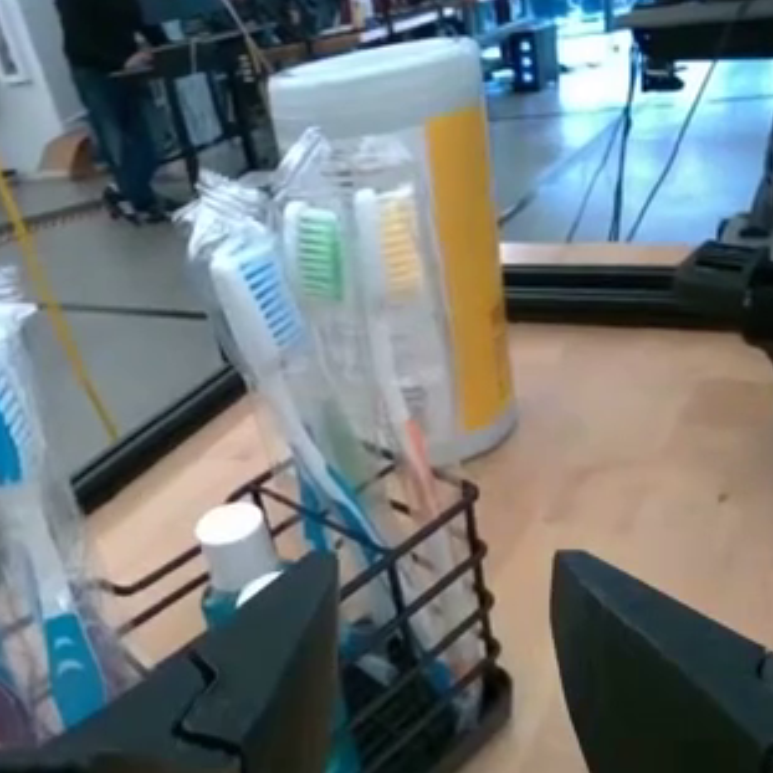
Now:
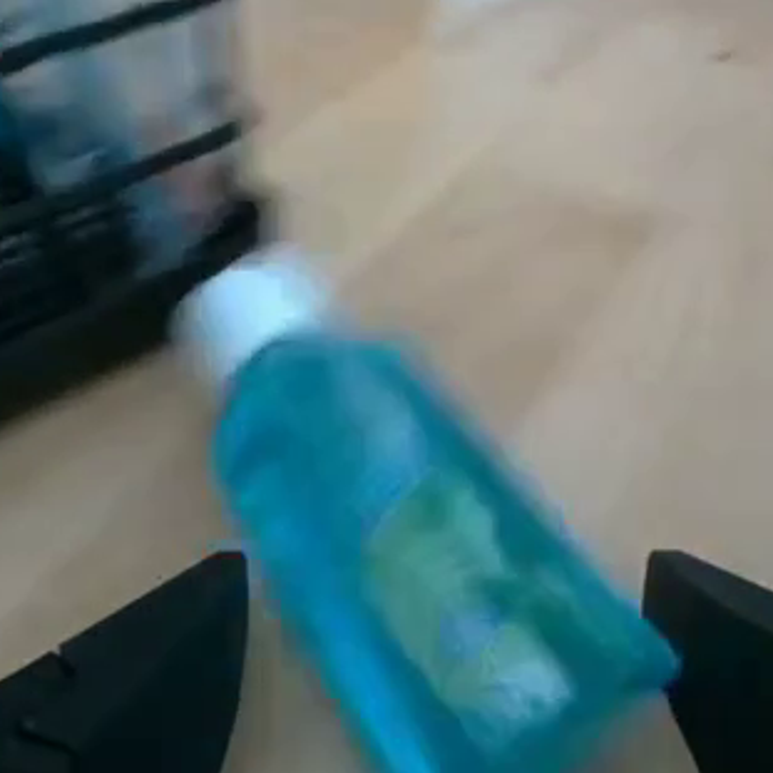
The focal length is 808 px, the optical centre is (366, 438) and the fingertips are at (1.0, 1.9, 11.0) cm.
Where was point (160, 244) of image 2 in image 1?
[462, 709]
